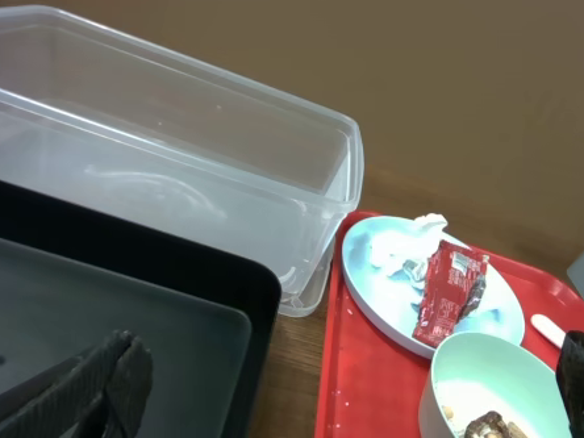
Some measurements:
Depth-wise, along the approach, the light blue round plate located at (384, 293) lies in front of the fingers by 23.9 centimeters.
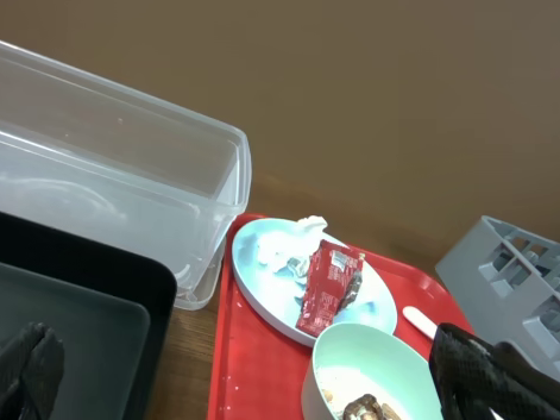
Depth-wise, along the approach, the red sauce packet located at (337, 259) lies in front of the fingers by 26.6 centimeters.
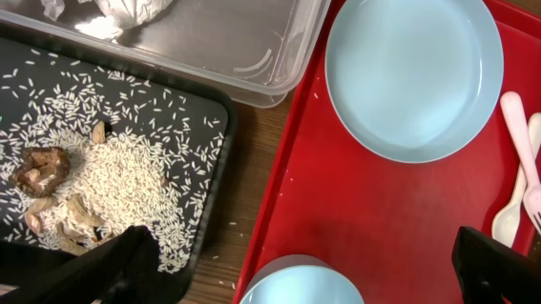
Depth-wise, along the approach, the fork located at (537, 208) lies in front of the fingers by 19.3 centimeters.
